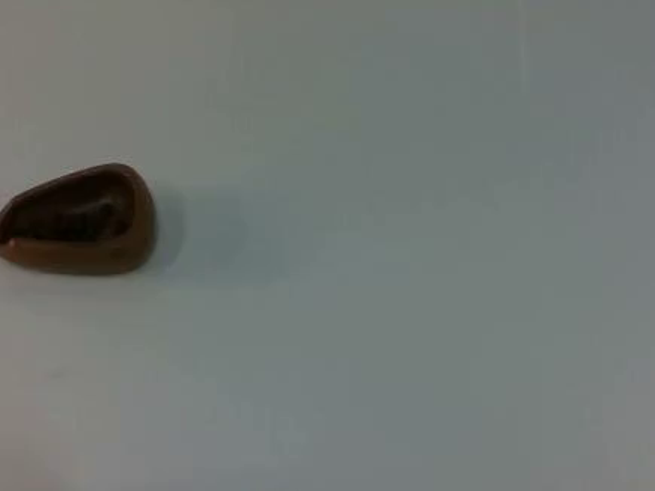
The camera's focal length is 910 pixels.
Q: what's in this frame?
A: A hollow brown object with a tapered end sits at the left edge of a plain, pale grey surface.
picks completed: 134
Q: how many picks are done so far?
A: 134 picks have been completed.
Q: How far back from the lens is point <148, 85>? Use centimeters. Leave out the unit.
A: 65.4
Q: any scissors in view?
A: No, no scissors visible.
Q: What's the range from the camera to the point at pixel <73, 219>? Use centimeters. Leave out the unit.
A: 55.3
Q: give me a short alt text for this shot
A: Brown hollow object on pale surface
